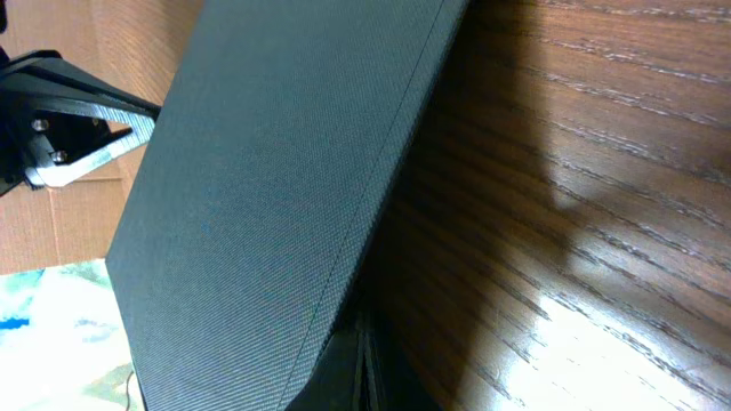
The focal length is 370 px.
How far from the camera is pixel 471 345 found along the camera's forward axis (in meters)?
0.116

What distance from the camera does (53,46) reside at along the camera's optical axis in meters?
0.680

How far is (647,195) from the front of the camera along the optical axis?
72mm

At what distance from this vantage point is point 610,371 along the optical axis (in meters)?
0.084

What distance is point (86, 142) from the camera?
0.238 meters

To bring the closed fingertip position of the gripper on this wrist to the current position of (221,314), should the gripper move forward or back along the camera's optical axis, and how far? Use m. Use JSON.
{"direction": "forward", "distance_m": 0.024}

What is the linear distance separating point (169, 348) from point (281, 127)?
0.311ft

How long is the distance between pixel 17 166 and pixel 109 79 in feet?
1.728

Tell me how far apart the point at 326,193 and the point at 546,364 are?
0.240ft

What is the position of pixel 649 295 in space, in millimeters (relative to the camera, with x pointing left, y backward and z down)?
(-59, -75, 19)

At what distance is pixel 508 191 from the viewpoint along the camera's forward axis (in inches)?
3.75

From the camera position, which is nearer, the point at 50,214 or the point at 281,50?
the point at 281,50

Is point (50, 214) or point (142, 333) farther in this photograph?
point (50, 214)

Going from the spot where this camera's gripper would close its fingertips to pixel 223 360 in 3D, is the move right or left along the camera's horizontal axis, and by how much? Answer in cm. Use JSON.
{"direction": "left", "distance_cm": 4.2}

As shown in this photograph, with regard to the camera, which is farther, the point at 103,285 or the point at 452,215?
the point at 103,285

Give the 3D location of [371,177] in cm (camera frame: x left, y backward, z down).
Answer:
(-0.2, -8.9, -0.6)

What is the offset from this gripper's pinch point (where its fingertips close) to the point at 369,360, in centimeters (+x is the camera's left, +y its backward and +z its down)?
(-0.2, 2.7, -0.6)

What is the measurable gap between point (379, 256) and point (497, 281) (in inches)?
1.97

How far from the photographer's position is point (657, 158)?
7.0cm

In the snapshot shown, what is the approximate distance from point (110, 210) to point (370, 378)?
1008 mm

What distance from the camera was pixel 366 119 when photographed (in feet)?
0.308

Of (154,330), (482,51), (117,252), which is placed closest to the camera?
(482,51)

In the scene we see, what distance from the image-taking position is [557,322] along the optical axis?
3.61 inches

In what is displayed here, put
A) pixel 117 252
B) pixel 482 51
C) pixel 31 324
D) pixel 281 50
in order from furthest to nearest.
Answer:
pixel 31 324, pixel 117 252, pixel 281 50, pixel 482 51

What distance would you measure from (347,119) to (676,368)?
0.091 meters

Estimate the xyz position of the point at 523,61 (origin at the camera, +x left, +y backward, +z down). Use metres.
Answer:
(-0.038, -0.086, -0.033)

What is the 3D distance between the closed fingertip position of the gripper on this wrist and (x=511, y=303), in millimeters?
42
